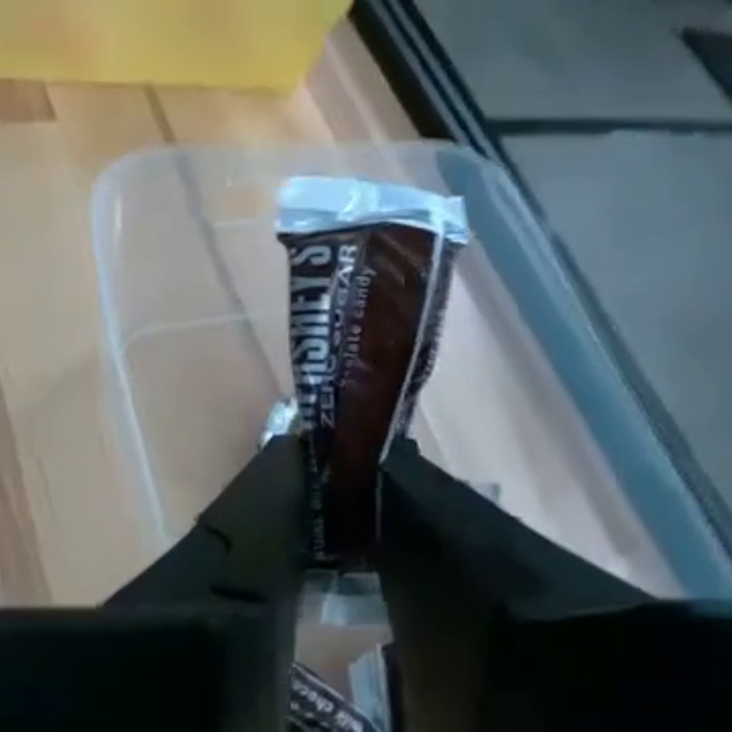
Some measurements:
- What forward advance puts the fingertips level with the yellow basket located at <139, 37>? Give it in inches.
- About 8.6 in.
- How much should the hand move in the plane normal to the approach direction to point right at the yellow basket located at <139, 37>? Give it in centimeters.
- Left: 7.5 cm, up: 8.7 cm.
